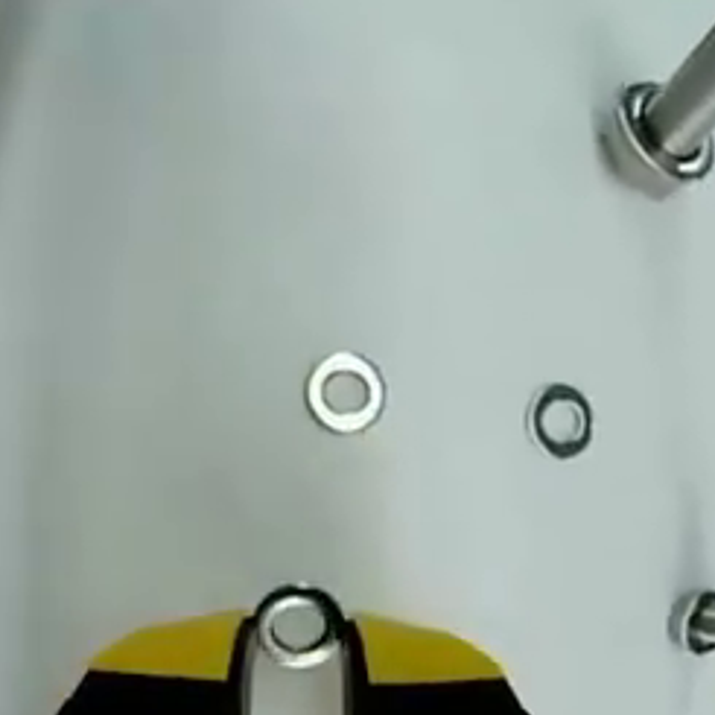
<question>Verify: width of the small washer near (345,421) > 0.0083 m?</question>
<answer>Yes.</answer>
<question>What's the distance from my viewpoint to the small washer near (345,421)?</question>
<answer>0.146 m.</answer>
